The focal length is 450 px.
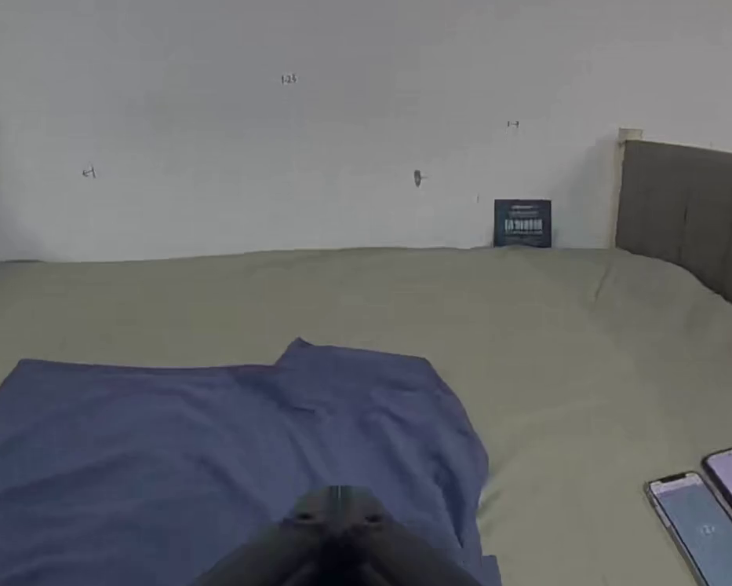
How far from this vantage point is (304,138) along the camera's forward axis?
44.96 inches

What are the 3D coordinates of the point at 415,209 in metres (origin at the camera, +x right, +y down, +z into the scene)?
(0.137, -0.230, 1.214)

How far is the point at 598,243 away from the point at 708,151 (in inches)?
20.99

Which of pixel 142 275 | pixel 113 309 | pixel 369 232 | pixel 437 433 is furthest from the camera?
pixel 369 232

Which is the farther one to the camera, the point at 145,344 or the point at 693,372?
the point at 145,344

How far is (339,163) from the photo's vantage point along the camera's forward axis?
116.8cm

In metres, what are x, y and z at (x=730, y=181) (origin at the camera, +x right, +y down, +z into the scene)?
(0.710, -0.217, 0.664)

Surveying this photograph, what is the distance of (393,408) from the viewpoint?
480mm

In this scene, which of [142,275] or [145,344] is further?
[142,275]

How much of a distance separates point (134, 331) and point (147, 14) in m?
0.93

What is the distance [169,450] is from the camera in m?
0.42

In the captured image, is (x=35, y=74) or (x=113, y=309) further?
(x=35, y=74)

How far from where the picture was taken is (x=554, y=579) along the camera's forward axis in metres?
0.28

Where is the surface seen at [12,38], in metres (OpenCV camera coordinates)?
(-1.126, -0.831, 0.973)

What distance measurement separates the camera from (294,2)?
101.2cm

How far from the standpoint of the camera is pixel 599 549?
11.87 inches

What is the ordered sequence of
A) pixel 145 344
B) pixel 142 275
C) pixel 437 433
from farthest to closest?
pixel 142 275
pixel 145 344
pixel 437 433

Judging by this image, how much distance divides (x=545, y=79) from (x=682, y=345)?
2.788ft

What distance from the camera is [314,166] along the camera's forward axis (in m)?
1.17

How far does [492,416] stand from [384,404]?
12.3cm

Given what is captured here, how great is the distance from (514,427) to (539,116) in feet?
3.21

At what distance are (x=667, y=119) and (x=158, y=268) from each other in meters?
1.54

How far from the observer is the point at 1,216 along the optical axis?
3.863 ft
